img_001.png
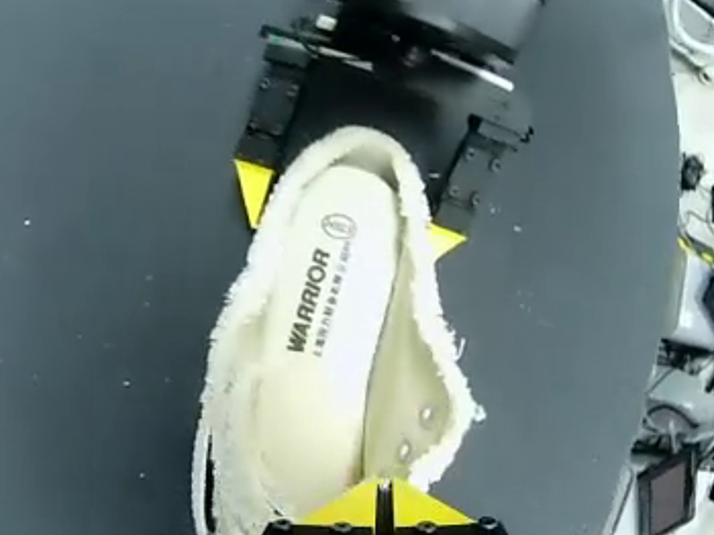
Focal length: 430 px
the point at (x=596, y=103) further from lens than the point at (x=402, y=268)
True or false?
True

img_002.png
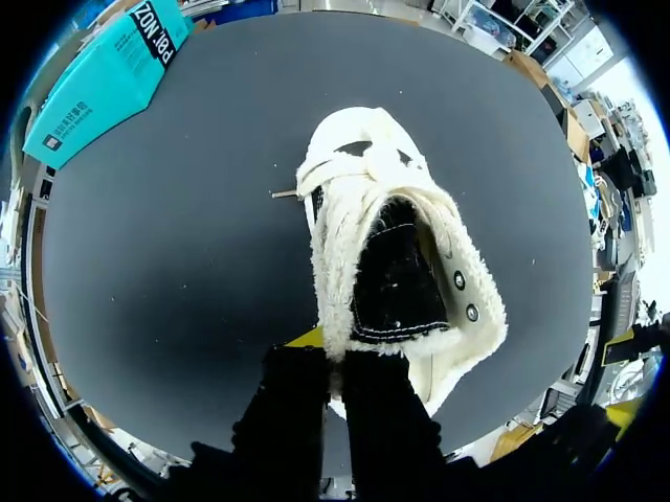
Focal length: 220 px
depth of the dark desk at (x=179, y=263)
I'd say 159mm.

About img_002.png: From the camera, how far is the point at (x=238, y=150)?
Around 176mm.

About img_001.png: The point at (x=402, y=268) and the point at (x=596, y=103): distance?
About 214mm, straight-line.

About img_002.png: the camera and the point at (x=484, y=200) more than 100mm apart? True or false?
True

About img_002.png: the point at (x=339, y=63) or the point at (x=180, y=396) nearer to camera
I'd say the point at (x=180, y=396).

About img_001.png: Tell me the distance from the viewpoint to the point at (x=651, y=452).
It's 881mm away.

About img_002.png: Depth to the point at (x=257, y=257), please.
The depth is 167mm.

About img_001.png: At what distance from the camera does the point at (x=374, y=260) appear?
Roughly 209mm from the viewpoint.

